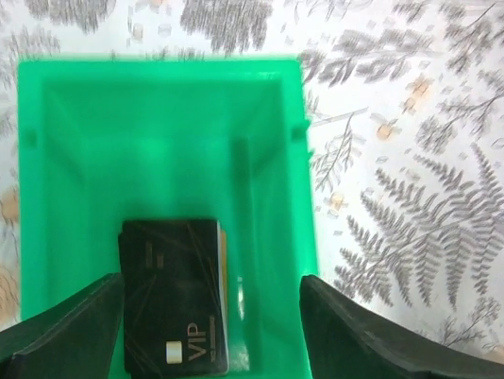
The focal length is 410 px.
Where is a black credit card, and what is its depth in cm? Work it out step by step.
Position in the image: (173, 298)
Edges: (170, 220), (178, 378)
Apparent span = √((178 - 170)² + (378 - 220)²) = 158 px
Actual span ≈ 8.9 cm
Depth = focal length · actual span / apparent span = 410 · 8.9 / 158 = 23.1 cm
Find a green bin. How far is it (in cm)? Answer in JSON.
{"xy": [156, 79], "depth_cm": 17.6}
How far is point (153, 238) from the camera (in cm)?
23.1
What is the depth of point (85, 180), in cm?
23.7
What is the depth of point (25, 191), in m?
0.16
